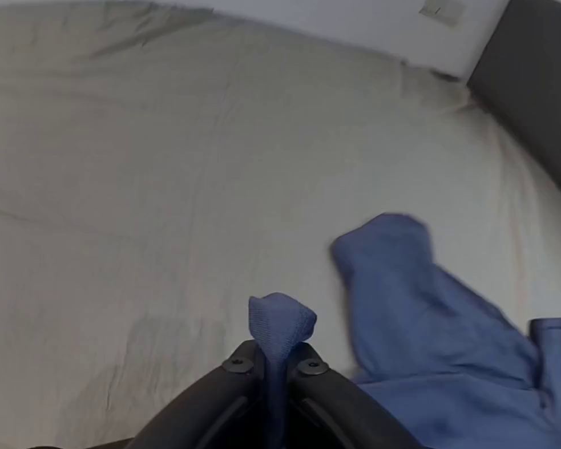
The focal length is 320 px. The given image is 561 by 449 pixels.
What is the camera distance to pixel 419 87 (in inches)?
36.38

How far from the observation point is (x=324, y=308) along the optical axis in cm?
32.5

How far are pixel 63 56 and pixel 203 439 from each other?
27.86 inches

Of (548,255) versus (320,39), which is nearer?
(548,255)

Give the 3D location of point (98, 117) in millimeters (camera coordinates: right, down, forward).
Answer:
(-267, -153, 410)

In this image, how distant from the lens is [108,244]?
0.298 meters

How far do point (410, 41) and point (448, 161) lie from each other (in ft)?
2.224

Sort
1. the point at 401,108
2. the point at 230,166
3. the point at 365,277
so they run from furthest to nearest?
1. the point at 401,108
2. the point at 230,166
3. the point at 365,277

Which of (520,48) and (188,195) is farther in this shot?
(520,48)

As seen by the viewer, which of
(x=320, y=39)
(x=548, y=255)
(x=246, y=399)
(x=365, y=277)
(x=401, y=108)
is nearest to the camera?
(x=246, y=399)

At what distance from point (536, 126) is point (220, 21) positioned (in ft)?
3.381

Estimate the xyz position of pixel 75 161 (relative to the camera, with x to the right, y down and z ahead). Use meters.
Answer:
(-0.256, -0.074, 0.348)

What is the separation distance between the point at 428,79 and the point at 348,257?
0.990 meters

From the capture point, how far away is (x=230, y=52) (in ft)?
2.209

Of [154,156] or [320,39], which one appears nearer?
[154,156]

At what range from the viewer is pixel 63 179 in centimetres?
32.6

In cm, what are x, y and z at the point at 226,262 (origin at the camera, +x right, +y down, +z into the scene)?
(-5.4, 3.9, 32.7)

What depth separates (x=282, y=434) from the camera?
0.296ft

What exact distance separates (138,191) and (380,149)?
0.421 metres

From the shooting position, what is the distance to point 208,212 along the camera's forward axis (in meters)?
0.362

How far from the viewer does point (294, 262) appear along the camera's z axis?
351mm

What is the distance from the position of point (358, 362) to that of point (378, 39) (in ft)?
3.613

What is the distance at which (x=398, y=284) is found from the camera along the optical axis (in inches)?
14.34
